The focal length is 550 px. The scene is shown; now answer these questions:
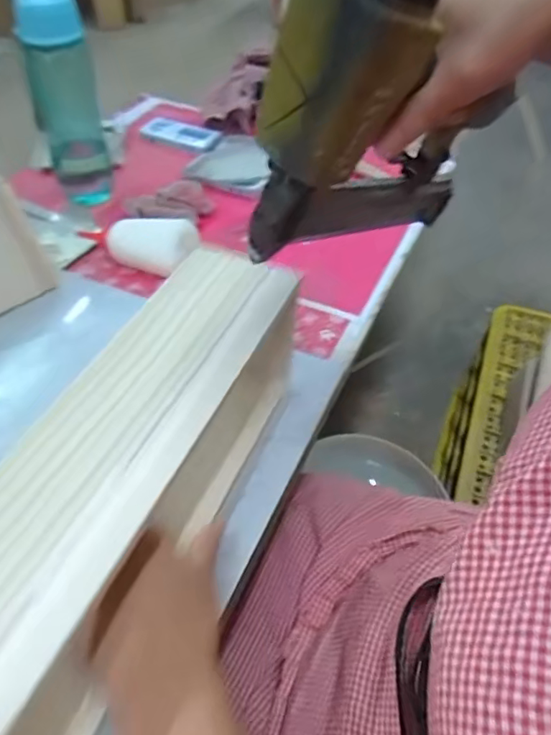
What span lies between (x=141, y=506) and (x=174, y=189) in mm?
525

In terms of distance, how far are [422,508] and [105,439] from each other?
326 millimetres

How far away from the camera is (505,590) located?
19.0 cm

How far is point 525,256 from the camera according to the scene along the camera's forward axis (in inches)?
68.54

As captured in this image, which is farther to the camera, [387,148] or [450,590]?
[387,148]

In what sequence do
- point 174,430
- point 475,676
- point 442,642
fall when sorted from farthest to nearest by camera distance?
point 174,430, point 442,642, point 475,676

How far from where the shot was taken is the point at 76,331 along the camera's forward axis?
1.807 feet

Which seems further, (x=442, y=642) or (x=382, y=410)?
(x=382, y=410)

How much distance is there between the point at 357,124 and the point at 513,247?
1606mm

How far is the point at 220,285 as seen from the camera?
0.398m

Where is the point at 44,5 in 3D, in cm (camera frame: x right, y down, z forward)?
(-24.6, -38.3, 57.8)

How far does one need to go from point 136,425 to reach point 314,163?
0.173 meters

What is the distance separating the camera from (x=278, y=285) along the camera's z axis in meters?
0.408

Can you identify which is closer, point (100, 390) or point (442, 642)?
point (442, 642)

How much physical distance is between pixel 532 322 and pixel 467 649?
113.5cm

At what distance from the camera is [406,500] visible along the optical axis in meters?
0.526

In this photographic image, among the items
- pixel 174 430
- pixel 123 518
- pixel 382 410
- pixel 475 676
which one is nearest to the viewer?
pixel 475 676

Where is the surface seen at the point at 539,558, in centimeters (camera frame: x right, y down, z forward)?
(8.8, 6.4, 18.7)

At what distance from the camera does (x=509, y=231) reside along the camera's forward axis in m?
1.693

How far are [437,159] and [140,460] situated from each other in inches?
12.03

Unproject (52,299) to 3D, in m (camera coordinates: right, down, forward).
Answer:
(-0.238, -0.072, 0.571)

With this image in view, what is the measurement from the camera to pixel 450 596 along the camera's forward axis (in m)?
0.210

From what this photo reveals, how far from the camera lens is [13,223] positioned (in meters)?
0.567
